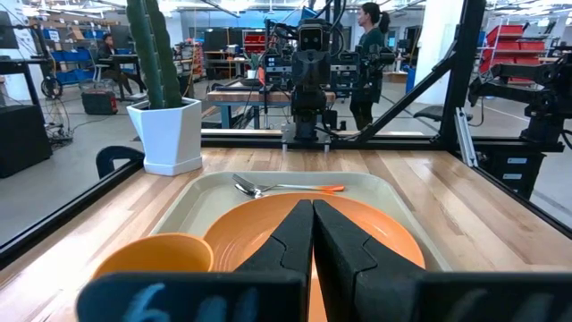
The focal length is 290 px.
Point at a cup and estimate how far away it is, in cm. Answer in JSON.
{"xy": [157, 255], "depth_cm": 22.8}
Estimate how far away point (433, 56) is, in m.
4.360
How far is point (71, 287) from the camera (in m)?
0.315
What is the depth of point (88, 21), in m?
4.550
